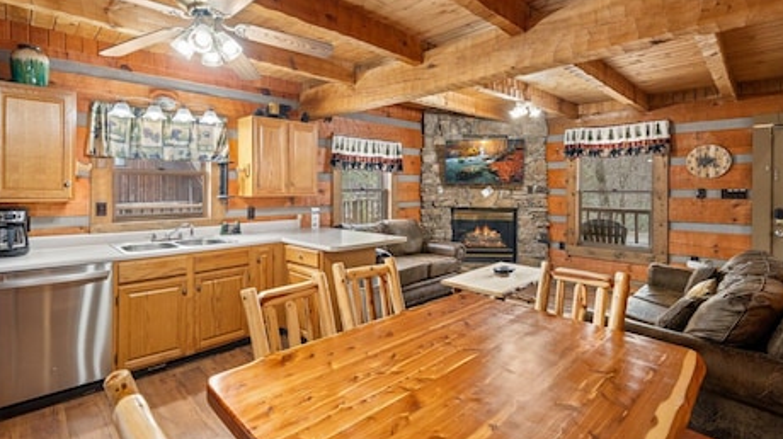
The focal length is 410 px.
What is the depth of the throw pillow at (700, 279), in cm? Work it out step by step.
Endpoints: (688, 284), (718, 284)
Real size ≈ 25.2 cm
Size in pixels = 718 − 688 = 30 px
Depth = focal length × real size / size in pixels = 410 × 25.2 / 30 = 344.4 cm
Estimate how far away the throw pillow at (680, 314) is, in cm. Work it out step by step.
Endpoints: (656, 325), (704, 298)
Real size ≈ 30.6 cm
Size in pixels = √((704 − 656)² + (325 − 298)²) = 55 px
Depth = focal length × real size / size in pixels = 410 × 30.6 / 55 = 228.1 cm
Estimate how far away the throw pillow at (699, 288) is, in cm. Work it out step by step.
Endpoints: (684, 296), (718, 284)
Real size ≈ 23.5 cm
Size in pixels = √((718 − 684)² + (296 − 284)²) = 36 px
Depth = focal length × real size / size in pixels = 410 × 23.5 / 36 = 267.6 cm
